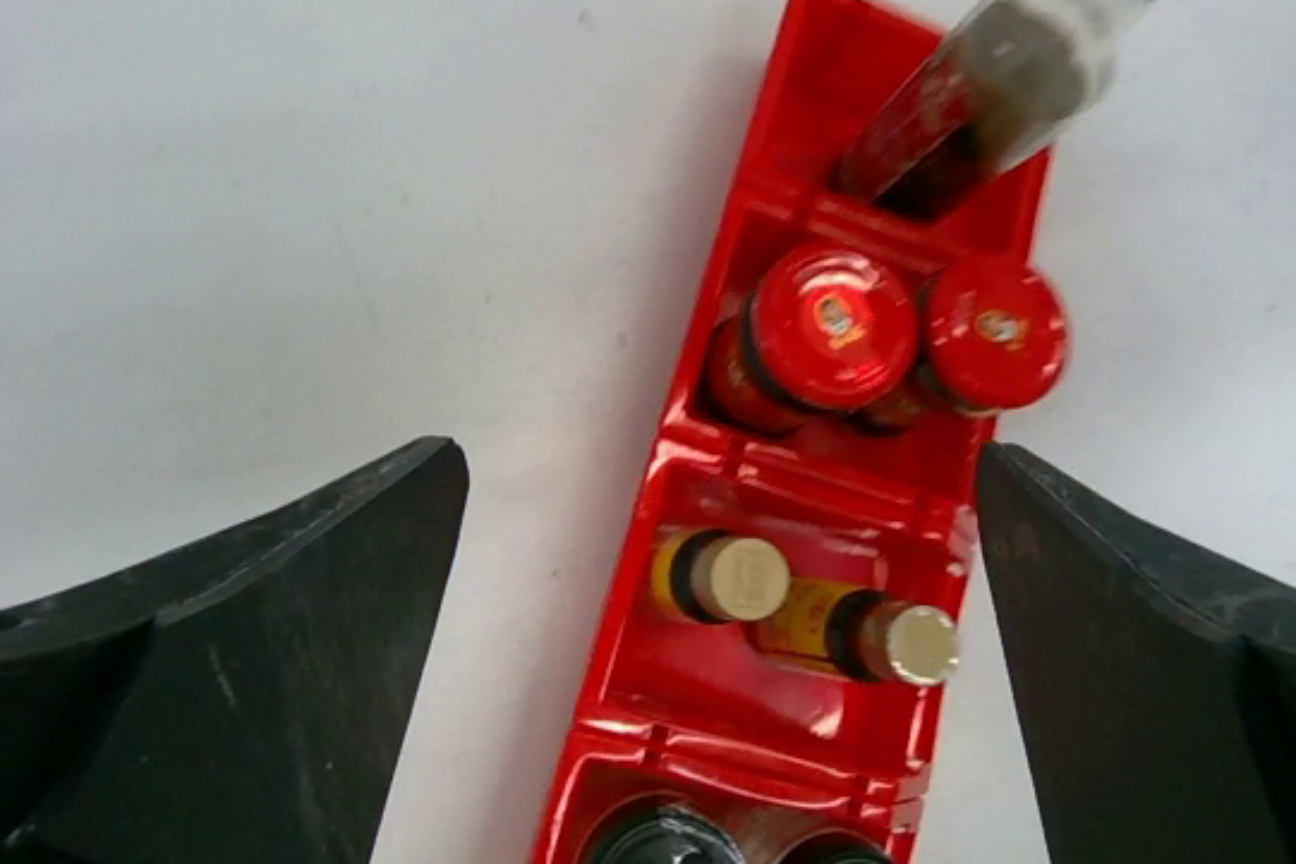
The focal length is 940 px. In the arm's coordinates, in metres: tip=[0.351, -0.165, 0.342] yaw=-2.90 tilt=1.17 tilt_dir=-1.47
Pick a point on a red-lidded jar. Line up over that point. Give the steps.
Red-lidded jar: at (822, 336)
Where the gripper would land: (536, 558)
Offset right in the picture ≈ 0.090 m
Offset up in the picture ≈ 0.079 m
Picture right, in the arm's axes = (cos(yaw), sin(yaw)) = (cos(-2.90), sin(-2.90)) = (-0.971, -0.239)
Picture up, in the arm's axes = (-sin(yaw), cos(yaw)) = (0.239, -0.971)
Move = offset right × picture right + offset up × picture up = 0.090 × (-0.971, -0.239) + 0.079 × (0.239, -0.971) = (-0.069, -0.098) m
New position = tip + move = (0.351, -0.165) + (-0.069, -0.098) = (0.282, -0.263) m
Distance to move = √((-0.069)² + (-0.098)²) = 0.120 m
Lined up to begin with (within 0.02 m)? 0.120 ≥ 0.02, so no
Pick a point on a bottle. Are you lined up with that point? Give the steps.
Bottle: at (1024, 65)
Where the gripper would land: (536, 558)
Offset right in the picture ≈ 0.158 m
Offset up in the picture ≈ 0.180 m
Picture right, in the arm's axes = (cos(yaw), sin(yaw)) = (cos(-2.90), sin(-2.90)) = (-0.971, -0.239)
Picture up, in the arm's axes = (-sin(yaw), cos(yaw)) = (0.239, -0.971)
Move = offset right × picture right + offset up × picture up = 0.158 × (-0.971, -0.239) + 0.180 × (0.239, -0.971) = (-0.110, -0.213) m
New position = tip + move = (0.351, -0.165) + (-0.110, -0.213) = (0.241, -0.378) m
Distance to move = √((-0.110)² + (-0.213)²) = 0.240 m
Lined up (within 0.02 m)? 0.240 ≥ 0.02, so no
